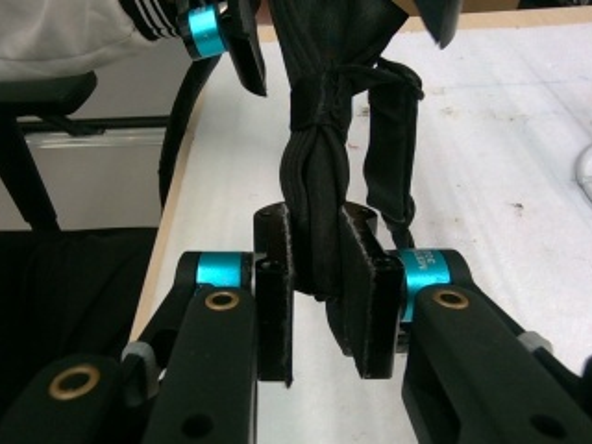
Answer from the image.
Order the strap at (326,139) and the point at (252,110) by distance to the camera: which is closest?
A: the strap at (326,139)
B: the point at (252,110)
A
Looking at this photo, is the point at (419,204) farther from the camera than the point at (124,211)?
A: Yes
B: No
B
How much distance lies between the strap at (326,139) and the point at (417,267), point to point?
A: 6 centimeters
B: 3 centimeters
B
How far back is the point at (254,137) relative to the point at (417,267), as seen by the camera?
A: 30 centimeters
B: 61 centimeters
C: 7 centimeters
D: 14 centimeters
A
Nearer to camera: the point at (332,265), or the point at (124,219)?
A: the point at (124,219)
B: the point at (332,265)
B
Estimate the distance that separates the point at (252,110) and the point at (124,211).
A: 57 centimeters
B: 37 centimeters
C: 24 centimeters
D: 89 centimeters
D
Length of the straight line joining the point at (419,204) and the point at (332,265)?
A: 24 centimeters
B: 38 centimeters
A
